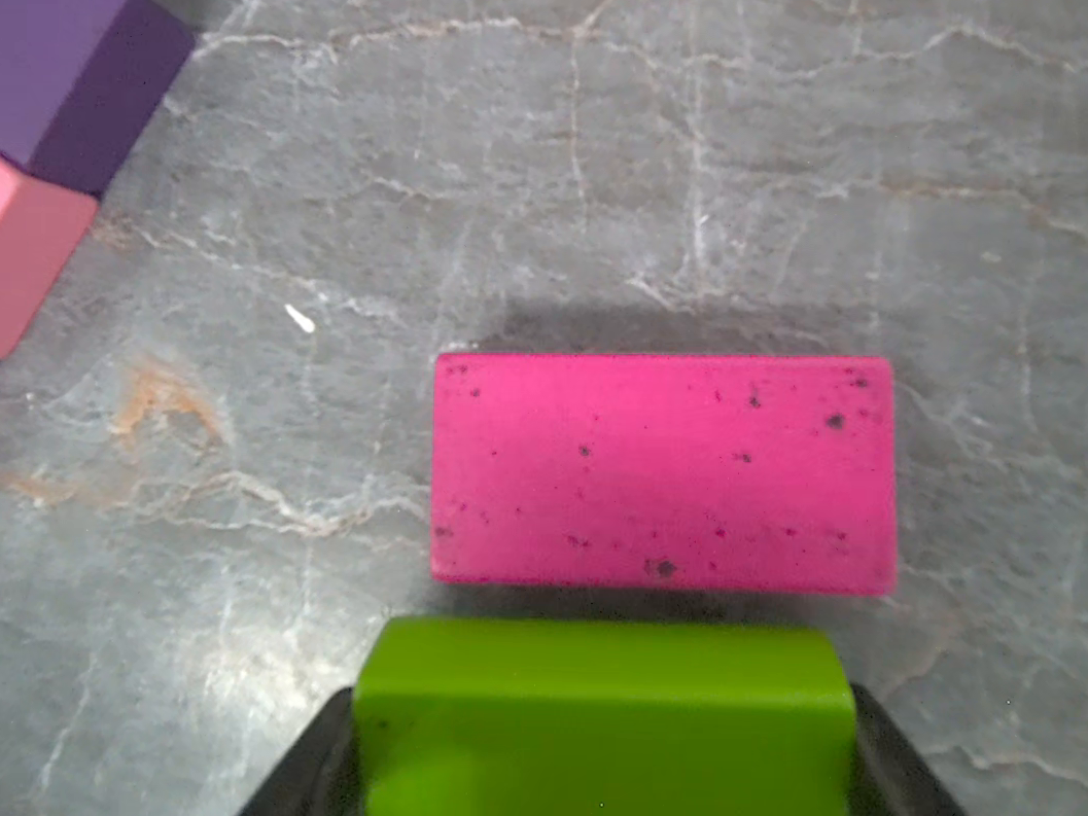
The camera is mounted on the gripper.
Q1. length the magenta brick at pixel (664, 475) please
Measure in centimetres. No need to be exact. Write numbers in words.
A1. Six centimetres.

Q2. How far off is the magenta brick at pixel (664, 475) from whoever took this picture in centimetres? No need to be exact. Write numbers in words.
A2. Nine centimetres.

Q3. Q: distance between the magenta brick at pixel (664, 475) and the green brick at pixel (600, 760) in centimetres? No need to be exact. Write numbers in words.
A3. Three centimetres.

